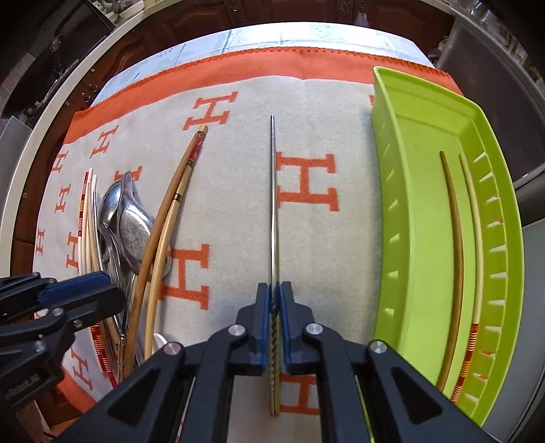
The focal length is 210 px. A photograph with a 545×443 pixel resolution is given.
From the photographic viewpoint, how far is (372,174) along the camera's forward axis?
0.425 ft

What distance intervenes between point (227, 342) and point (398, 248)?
0.089 meters

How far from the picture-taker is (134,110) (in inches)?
7.31

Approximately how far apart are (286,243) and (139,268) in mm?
103

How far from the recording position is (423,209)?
11.7cm

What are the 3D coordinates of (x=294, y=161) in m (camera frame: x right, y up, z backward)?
(0.015, 0.051, -0.138)

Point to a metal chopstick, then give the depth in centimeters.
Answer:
[273, 204], 13.2 centimeters

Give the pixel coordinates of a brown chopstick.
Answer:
(458, 255)

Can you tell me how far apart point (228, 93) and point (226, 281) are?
0.554 ft

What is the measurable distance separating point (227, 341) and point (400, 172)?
0.361 ft

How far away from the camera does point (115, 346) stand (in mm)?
120

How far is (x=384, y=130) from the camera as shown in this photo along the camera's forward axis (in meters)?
0.110

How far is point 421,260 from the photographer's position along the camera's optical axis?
0.362 feet

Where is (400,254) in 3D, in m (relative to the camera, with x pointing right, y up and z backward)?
(0.062, -0.010, -0.087)

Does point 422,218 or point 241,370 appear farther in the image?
point 422,218

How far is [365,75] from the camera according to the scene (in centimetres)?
15.2

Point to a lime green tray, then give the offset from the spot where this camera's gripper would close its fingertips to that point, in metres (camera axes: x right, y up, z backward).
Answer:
(426, 222), offset (0.104, 0.045, 0.015)

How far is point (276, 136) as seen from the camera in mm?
144

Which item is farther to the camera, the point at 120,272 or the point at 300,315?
the point at 120,272

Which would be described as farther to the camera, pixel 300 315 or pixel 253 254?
pixel 253 254
